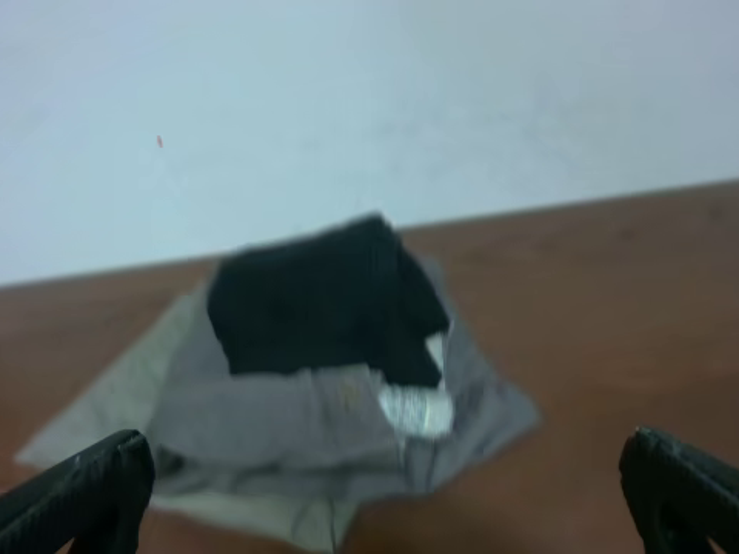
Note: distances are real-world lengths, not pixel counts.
### How much distance lies between the spot at pixel 364,520 and the spot at pixel 133,219, point to point?
0.510 meters or so.

### Compute the norm of the vector from the spot at pixel 427,354 to the spot at pixel 625,211.
approx 0.434 meters

### Along the viewing direction, how far away is the spot at pixel 625,211?
The spot at pixel 625,211 sits about 0.679 meters away.

### Compute the depth difference, the spot at pixel 647,136 minus the spot at pixel 427,354.
0.258 meters farther.

### Which is more close to camera, the spot at pixel 364,520 or the spot at pixel 133,219?
Closer: the spot at pixel 364,520

### Checking: how far is the spot at pixel 648,400 from the spot at pixel 85,216?
Around 0.685 meters.

### In this picture, how far from the camera is the spot at pixel 648,400?
Looks like 0.412 meters.

### For this image, determine the depth of the spot at pixel 85,216.
0.667 meters or so.

